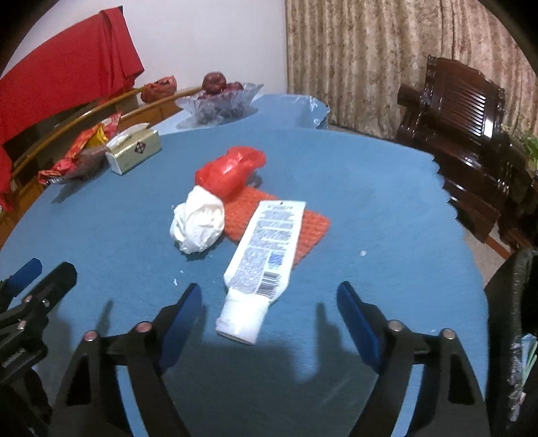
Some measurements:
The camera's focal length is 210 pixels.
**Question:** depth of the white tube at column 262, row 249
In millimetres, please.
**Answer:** 164 mm.

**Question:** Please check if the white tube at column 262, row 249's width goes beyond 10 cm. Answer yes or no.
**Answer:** No.

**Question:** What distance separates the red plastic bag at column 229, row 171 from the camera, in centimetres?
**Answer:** 20 cm.

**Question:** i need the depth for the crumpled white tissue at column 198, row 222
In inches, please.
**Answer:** 6 in.

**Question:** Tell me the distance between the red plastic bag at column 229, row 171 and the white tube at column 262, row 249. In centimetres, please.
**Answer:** 9 cm.

